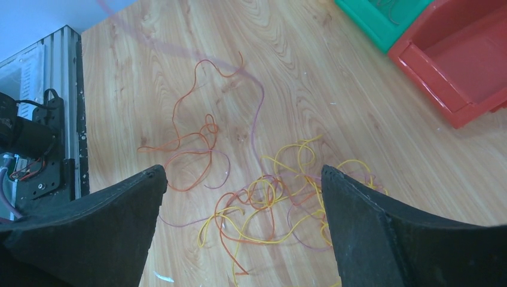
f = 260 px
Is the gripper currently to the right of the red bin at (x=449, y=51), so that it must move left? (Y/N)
N

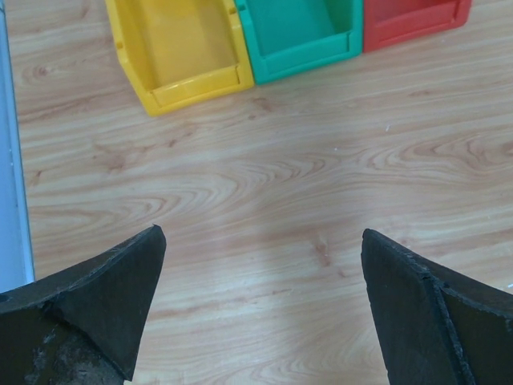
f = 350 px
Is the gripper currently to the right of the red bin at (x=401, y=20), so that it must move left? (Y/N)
N

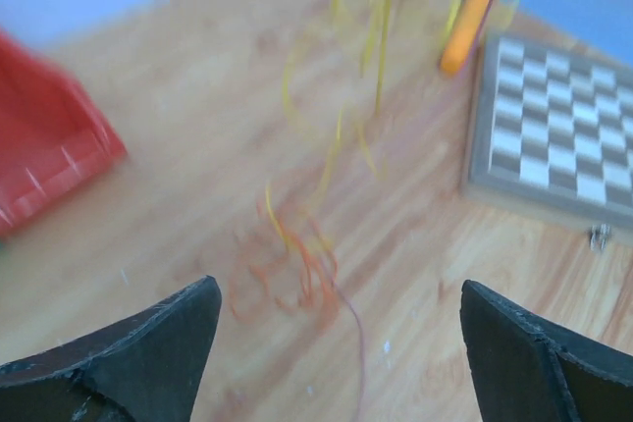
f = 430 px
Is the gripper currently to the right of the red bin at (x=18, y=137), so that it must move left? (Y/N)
Y

